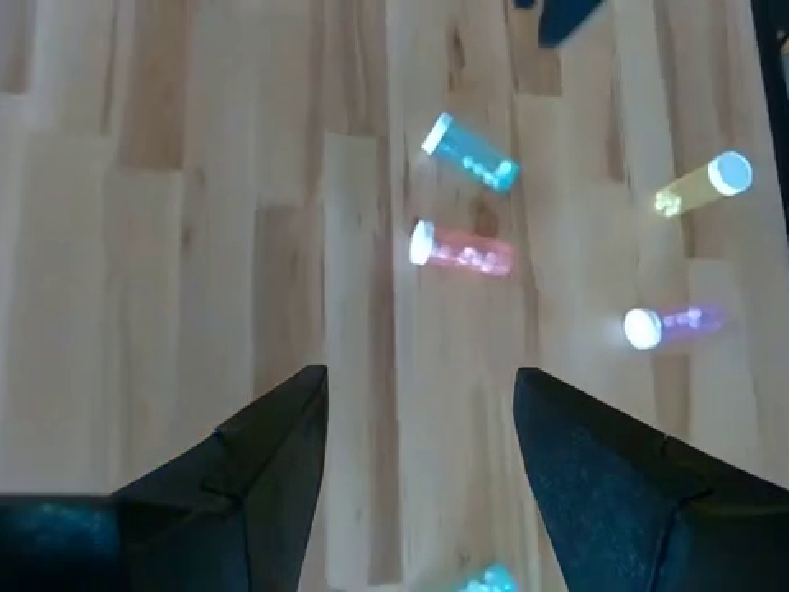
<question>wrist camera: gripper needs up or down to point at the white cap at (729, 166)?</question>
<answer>up</answer>
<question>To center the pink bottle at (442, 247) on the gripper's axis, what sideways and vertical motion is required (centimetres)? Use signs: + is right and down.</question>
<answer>(+2.7, +3.0)</answer>
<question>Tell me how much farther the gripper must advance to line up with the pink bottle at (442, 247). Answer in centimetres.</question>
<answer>23.8</answer>
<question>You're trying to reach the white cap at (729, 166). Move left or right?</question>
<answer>right</answer>
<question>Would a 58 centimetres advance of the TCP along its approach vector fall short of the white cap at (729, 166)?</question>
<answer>no</answer>
